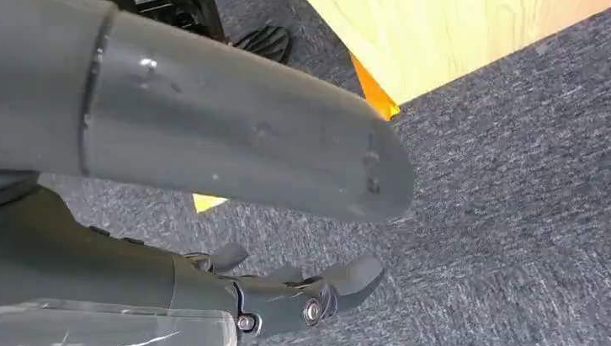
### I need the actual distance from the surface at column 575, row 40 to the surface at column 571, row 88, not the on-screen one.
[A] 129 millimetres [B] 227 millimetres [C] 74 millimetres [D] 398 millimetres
[C] 74 millimetres

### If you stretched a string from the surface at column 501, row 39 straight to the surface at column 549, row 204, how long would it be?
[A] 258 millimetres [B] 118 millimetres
[A] 258 millimetres

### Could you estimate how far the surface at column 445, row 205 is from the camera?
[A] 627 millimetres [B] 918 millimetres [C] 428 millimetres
[A] 627 millimetres

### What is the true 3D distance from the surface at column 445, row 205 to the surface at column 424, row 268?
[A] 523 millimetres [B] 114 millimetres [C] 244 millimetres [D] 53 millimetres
[B] 114 millimetres

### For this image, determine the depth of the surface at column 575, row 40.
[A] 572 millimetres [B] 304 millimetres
[A] 572 millimetres

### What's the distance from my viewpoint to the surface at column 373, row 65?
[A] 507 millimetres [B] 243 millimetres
[A] 507 millimetres

